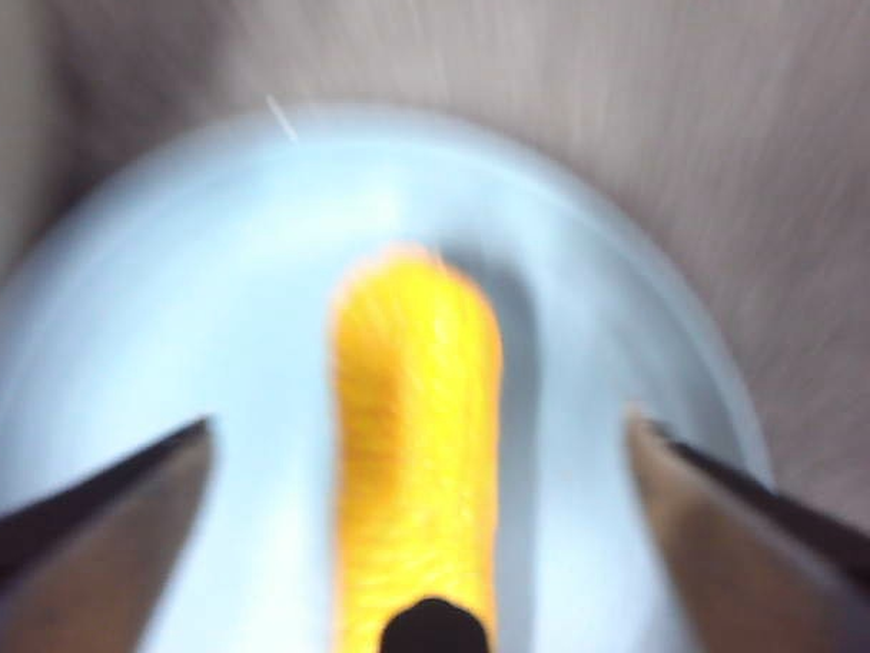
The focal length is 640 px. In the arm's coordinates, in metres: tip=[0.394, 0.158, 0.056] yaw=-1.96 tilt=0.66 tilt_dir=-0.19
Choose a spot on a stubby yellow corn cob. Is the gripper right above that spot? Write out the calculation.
Stubby yellow corn cob: at (417, 338)
Where the gripper would land: (427, 434)
Error right in the image ~ -0.002 m
Error up in the image ~ 0.021 m
Image right, in the arm's axes = (cos(yaw), sin(yaw)) = (cos(-1.96), sin(-1.96)) = (-0.379, -0.925)
Image up, in the arm's axes = (-sin(yaw), cos(yaw)) = (0.925, -0.379)
Move = error right * image right + error up * image up = -0.002 * (-0.379, -0.925) + 0.021 * (0.925, -0.379) = (0.020, -0.006) m
New position = tip + move = (0.394, 0.158) + (0.020, -0.006) = (0.414, 0.152) m
Distance to move = sqrt(0.020**2 + (-0.006)**2) = 0.021 m
Lined up (within 0.02 m)? 0.021 >= 0.02, so no
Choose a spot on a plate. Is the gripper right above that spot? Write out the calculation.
Plate: at (172, 305)
Where the gripper would land: (427, 434)
Error right in the image ~ -0.077 m
Error up in the image ~ 0.039 m
Image right, in the arm's axes = (cos(yaw), sin(yaw)) = (cos(-1.96), sin(-1.96)) = (-0.379, -0.925)
Image up, in the arm's axes = (-sin(yaw), cos(yaw)) = (0.925, -0.379)
Move = error right * image right + error up * image up = -0.077 * (-0.379, -0.925) + 0.039 * (0.925, -0.379) = (0.065, 0.056) m
New position = tip + move = (0.394, 0.158) + (0.065, 0.056) = (0.459, 0.214) m
Distance to move = sqrt(0.065**2 + 0.056**2) = 0.086 m
Lined up (within 0.02 m)? 0.086 >= 0.02, so no
